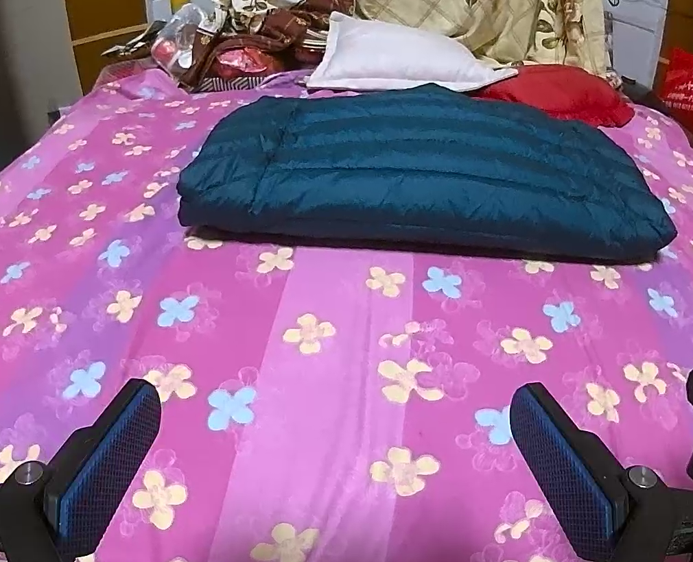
Input: Estimate how far the pink flowered sheet at pixel <342, 372> lies from the surface at <582, 488> in the physical scene.
Output: 24.7 centimetres
Input: Give me the depth of the pink flowered sheet at pixel <342, 372>.
Output: 31.1 centimetres
Input: how far away is the surface at <531, 53> from the camera in this shot
Output: 96.6 centimetres
Input: Out of the surface at <121, 263> and the surface at <582, 488>, which one is the farther away?
Output: The surface at <121, 263>
Input: Does the surface at <668, 233> appear deeper in the image than the surface at <563, 471>? (yes/no)
Output: Yes
